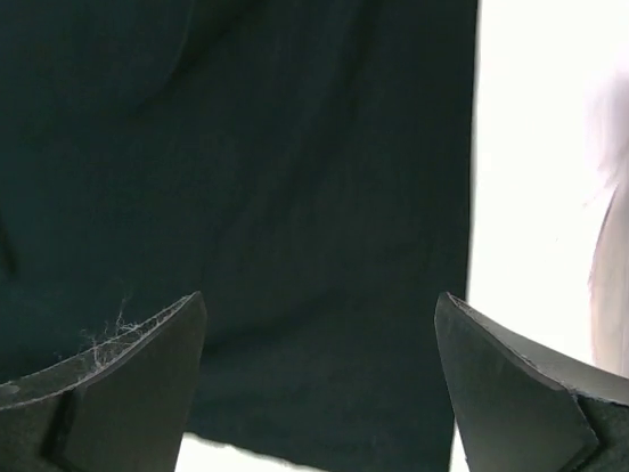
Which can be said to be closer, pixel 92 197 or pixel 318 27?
pixel 318 27

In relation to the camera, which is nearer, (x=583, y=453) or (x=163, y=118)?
(x=583, y=453)

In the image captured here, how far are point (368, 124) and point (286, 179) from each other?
0.199ft

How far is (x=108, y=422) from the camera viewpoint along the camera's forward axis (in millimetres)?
82

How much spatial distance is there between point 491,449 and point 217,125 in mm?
242

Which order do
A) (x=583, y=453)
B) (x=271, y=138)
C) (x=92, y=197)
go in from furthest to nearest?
1. (x=92, y=197)
2. (x=271, y=138)
3. (x=583, y=453)

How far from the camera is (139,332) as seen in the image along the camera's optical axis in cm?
11.0

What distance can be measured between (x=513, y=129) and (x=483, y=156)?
0.020 meters

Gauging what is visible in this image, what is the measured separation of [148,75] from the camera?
0.949 feet

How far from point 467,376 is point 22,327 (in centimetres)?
39.5

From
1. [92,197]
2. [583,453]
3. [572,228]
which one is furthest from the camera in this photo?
[92,197]

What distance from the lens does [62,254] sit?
348 mm

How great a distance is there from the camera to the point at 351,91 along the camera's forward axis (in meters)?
0.256

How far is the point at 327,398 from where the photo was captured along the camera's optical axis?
31.1 centimetres

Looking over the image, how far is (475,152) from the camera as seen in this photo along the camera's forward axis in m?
0.246

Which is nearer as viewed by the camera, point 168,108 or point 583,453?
point 583,453

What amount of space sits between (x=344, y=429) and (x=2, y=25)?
0.366 metres

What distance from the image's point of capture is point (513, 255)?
25.3 centimetres

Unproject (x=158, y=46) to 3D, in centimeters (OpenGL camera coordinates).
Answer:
(-9.8, 11.9, -28.3)

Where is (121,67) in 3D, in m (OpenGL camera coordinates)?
(-0.126, 0.110, -0.294)

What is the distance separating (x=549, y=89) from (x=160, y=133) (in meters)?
0.234

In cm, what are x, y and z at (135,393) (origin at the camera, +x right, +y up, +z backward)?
(-3.8, -3.3, -9.4)

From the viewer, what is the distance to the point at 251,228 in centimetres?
29.6
